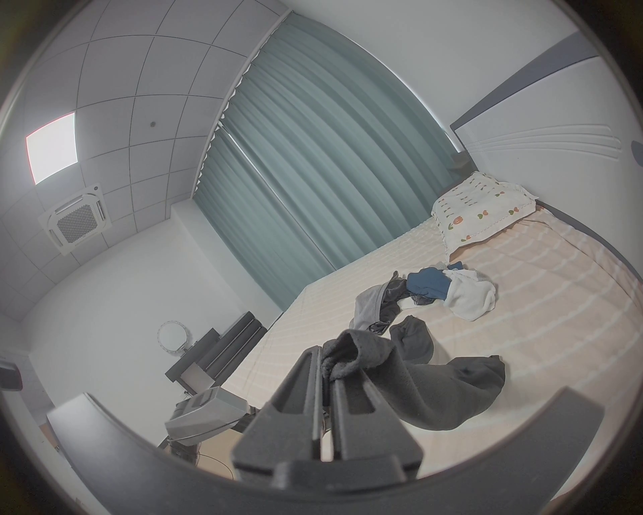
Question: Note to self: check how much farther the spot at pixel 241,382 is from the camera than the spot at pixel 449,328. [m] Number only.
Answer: 0.5

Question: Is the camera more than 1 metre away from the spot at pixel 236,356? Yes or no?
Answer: yes

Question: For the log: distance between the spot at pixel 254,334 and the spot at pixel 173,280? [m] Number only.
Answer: 1.7

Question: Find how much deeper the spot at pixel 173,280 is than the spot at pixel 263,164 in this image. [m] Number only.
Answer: 0.6

